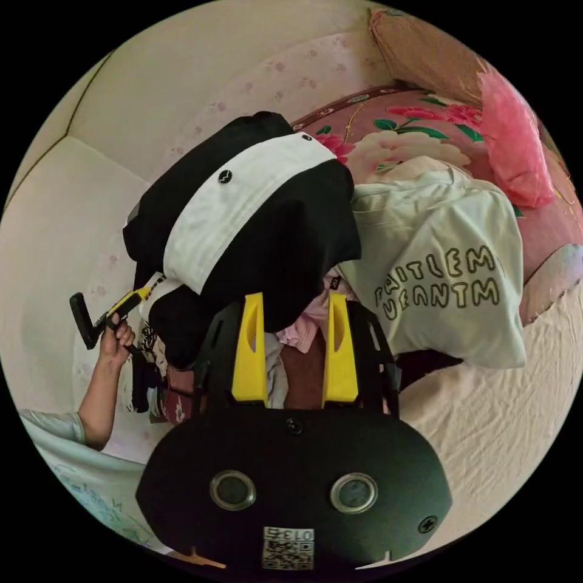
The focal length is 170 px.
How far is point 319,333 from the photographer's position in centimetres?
30.0

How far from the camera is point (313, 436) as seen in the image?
1.62 inches

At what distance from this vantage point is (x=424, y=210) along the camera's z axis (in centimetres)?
16.0

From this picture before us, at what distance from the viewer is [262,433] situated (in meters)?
0.042
